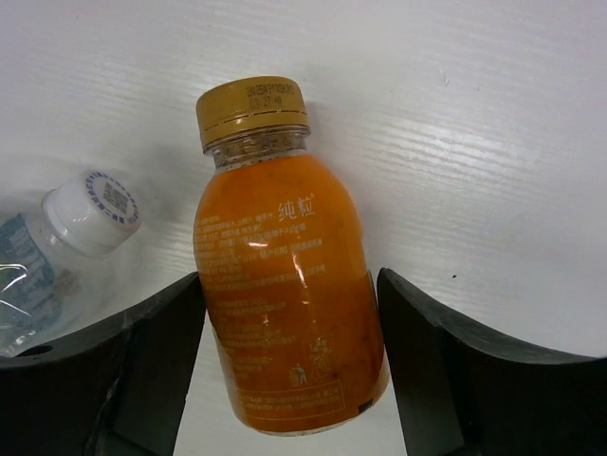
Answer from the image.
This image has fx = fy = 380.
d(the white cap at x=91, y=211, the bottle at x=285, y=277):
8.0 centimetres
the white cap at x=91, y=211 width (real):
3.2 centimetres
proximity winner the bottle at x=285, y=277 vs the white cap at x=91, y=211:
the bottle
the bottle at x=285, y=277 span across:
5.3 centimetres
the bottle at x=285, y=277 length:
10.8 centimetres
